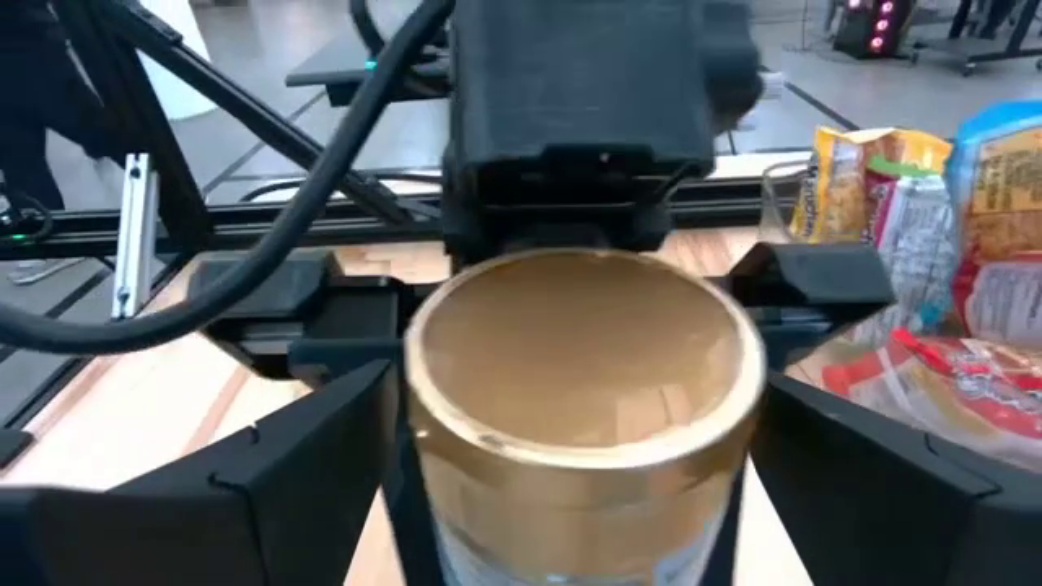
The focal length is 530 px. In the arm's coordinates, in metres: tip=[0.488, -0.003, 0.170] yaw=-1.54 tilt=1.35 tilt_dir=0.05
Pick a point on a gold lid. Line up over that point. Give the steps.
Gold lid: at (583, 378)
Spot straight below the gripper: (573, 386)
Error right in the image ≈ 0.002 m
Error up in the image ≈ -0.009 m
Image right, in the arm's axes = (cos(yaw), sin(yaw)) = (cos(-1.54), sin(-1.54)) = (0.031, -1.000)
Image up, in the arm's axes = (-sin(yaw), cos(yaw)) = (1.000, 0.031)
Move = error right · image right + error up · image up = 0.002 · (0.031, -1.000) + (-0.009) · (1.000, 0.031) = (-0.009, -0.002) m
Target = tip + move = (0.488, -0.003) + (-0.009, -0.002) = (0.479, -0.005) m
Length of the move = √((-0.009)² + (-0.002)²) = 0.009 m
Lined up already (within 0.02 m)? 0.009 < 0.02, so yes
